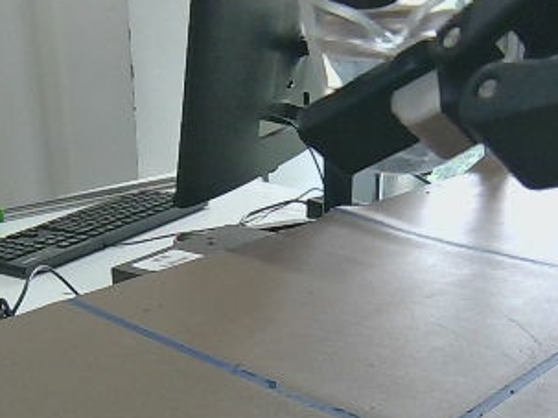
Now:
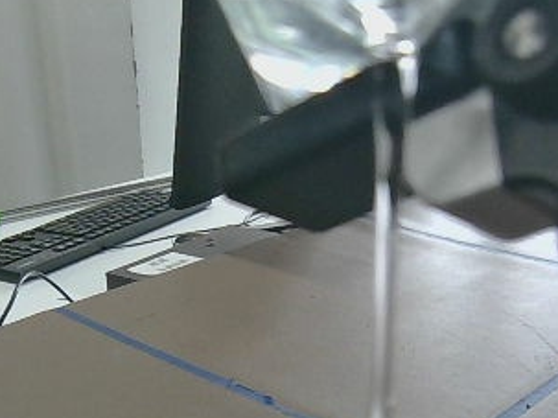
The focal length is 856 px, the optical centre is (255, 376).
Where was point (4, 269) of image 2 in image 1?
[10, 264]
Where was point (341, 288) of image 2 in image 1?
[338, 283]
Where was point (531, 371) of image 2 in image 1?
[516, 360]
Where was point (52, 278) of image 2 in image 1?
[60, 273]
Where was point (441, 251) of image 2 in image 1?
[431, 251]
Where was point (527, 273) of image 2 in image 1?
[513, 272]
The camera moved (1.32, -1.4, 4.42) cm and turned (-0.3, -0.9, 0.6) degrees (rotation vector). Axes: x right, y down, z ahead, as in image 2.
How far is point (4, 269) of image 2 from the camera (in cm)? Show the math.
Match in image 1: (10, 264)
Lens distortion: small
Corrected for the turn = (10, 264) rotated by (0.3, 0.9, -0.6) degrees = (23, 262)
Disparity in x = 23 - 4 = 19 px
Pixels from centre = 23 - 255 = -232 px
Depth = (focal length × move right - pixels from centre × move ahead) / disparity = (856 × 1.32 - (-232) × 4.42) / 19 = (1129.92 - (-1025.44)) / 19 = 2155.36 / 19 = 113.4 cm
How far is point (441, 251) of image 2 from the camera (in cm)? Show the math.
Match in image 1: (431, 251)
Lens distortion: small
Corrected for the turn = (431, 251) rotated by (0.3, 0.9, -0.6) degrees = (444, 244)
Disparity in y = 244 - 251 = -7 px, too small to triangulate
Estimated depth ≈ 89.0 cm
